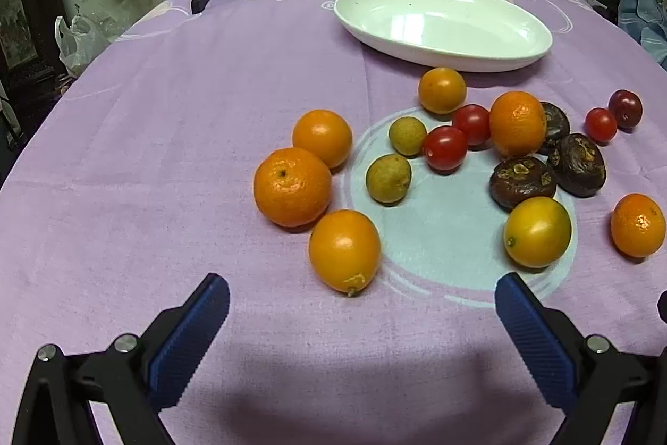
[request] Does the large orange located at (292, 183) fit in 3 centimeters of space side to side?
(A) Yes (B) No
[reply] (B)
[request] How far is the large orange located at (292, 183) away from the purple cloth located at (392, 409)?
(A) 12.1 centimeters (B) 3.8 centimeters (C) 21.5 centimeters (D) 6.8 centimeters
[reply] (A)
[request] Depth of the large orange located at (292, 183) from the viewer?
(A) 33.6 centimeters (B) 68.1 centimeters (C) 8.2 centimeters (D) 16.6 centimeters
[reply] (D)
